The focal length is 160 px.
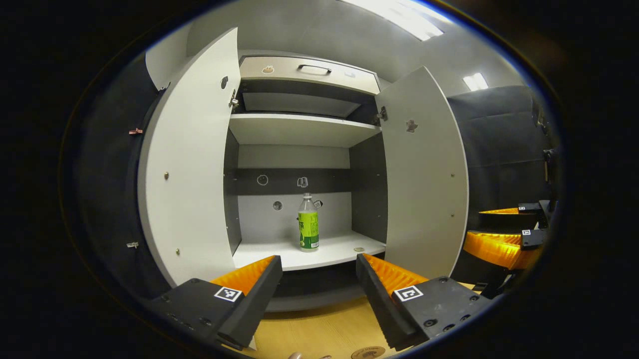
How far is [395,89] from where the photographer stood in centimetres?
37.8

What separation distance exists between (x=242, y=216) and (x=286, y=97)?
55.3 cm

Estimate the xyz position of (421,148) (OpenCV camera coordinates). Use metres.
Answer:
(0.258, -0.093, 0.334)

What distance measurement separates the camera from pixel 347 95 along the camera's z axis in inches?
19.88

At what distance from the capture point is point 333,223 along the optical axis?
2.243ft

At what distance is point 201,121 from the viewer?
0.19m

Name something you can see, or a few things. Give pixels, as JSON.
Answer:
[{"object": "green-labelled clear plastic bottle", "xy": [308, 223]}]

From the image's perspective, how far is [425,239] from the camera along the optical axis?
31.1 cm

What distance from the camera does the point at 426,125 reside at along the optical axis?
0.31 m

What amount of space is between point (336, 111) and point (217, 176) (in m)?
0.58

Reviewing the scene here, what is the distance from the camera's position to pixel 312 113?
67.3cm

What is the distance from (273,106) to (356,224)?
2.239 ft

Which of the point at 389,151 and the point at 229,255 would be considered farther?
the point at 389,151

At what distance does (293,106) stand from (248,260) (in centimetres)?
65.7

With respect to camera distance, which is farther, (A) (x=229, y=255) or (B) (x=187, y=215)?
(A) (x=229, y=255)

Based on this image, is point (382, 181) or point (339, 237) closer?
point (382, 181)

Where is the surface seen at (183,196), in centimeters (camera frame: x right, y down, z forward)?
(-17.5, 2.2, 15.2)

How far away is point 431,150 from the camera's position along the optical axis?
30.5 cm
